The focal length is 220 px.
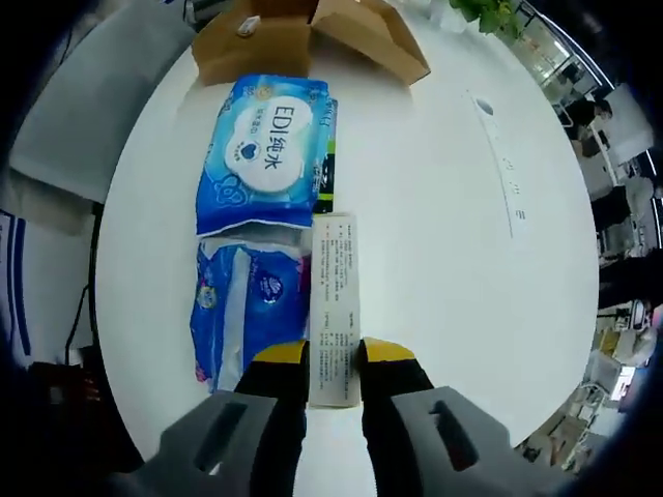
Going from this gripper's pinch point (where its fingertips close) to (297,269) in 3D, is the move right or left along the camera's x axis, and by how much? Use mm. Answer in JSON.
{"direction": "left", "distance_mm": 34}

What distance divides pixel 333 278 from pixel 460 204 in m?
0.188

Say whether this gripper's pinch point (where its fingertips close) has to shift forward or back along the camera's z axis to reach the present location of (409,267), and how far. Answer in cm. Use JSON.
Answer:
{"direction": "forward", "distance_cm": 7.3}

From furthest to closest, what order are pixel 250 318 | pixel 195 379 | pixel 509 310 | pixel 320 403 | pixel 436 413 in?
1. pixel 509 310
2. pixel 195 379
3. pixel 250 318
4. pixel 320 403
5. pixel 436 413

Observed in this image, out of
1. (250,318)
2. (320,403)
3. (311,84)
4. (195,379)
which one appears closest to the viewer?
(320,403)

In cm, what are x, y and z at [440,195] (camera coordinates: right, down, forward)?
(12.1, -5.6, 21.9)

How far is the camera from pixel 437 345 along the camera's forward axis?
0.626ft

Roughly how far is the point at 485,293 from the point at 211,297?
273 millimetres

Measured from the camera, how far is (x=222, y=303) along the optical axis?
0.126 m

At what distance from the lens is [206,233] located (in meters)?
0.153

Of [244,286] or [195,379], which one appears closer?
[244,286]

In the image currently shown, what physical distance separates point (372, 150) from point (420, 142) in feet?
0.222

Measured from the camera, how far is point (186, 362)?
0.530 feet

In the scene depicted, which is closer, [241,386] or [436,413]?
[436,413]

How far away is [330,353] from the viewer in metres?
0.107

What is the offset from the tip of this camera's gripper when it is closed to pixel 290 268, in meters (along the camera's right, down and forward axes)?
(-0.039, -0.040, 0.014)

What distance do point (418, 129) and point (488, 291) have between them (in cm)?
21.6

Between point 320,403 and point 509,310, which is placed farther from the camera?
point 509,310

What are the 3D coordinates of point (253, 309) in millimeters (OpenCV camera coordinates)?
(-48, 39, 124)

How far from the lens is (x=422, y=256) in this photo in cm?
20.4

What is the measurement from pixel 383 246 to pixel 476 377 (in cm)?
20.7

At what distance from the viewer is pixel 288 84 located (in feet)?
0.602

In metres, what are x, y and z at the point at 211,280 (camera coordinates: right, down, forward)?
(-0.083, 0.024, 0.133)

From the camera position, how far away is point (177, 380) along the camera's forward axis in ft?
0.510

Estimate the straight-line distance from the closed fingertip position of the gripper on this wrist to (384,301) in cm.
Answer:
7.5

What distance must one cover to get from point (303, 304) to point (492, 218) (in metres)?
0.251

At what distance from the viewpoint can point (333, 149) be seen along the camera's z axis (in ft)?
0.693
